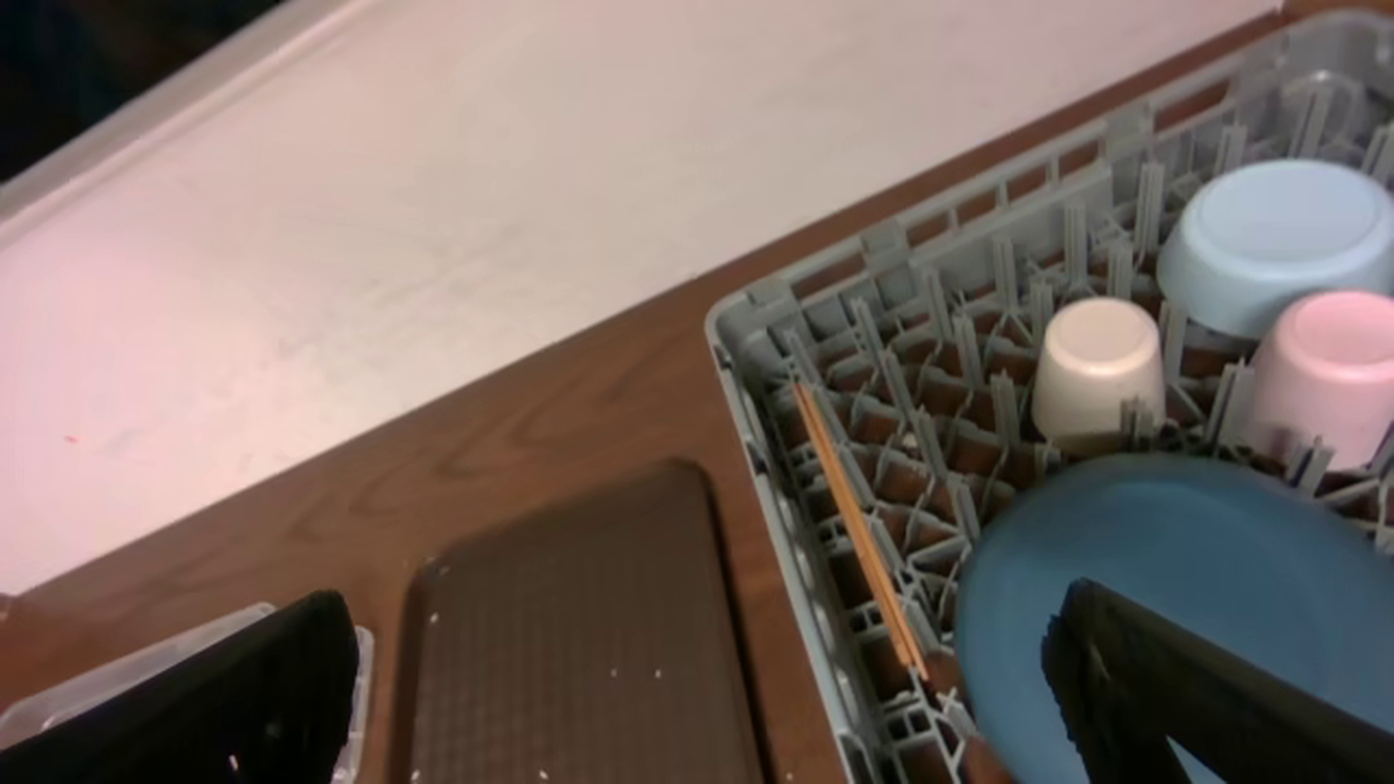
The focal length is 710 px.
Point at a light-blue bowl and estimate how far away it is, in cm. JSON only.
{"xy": [1286, 229], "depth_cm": 40.2}
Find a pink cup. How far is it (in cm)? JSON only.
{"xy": [1340, 358], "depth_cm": 34.4}
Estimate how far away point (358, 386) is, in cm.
77.5
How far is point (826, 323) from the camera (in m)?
0.594
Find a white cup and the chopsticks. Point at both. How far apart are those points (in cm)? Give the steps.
White cup: at (1098, 364), depth ≈ 39.2 cm
Chopsticks: at (859, 534), depth ≈ 48.3 cm
Offset in the image plane ≈ 15.9 cm
Depth offset = 48.3 - 39.2 = 9.1 cm
Distance = √(offset in the image plane² + depth offset²) = √(15.9² + 9.1²) = 18.3 cm
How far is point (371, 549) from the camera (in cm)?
71.5
